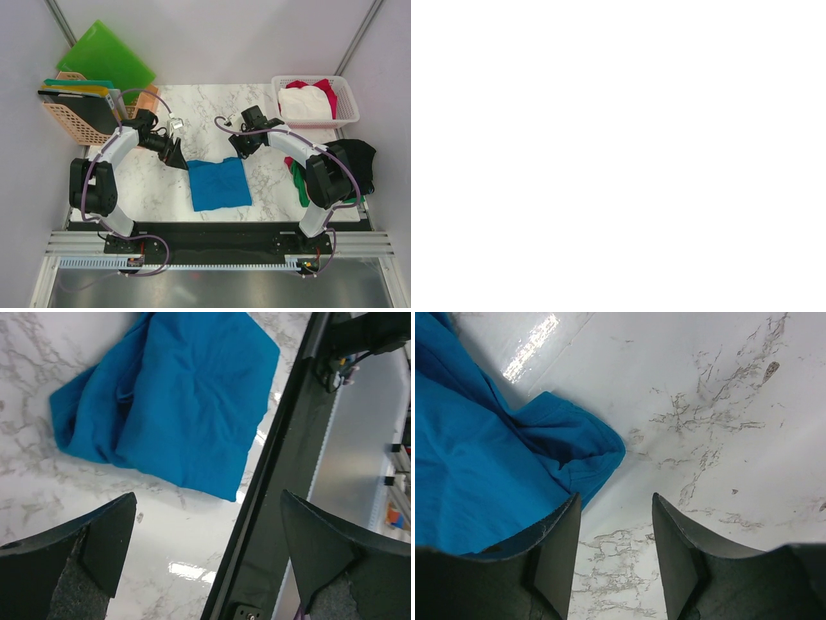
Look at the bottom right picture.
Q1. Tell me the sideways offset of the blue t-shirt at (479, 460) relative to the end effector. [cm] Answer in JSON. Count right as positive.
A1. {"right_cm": -8.9}

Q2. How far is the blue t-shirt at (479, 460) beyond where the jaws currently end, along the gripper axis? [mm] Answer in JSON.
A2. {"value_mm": 28}

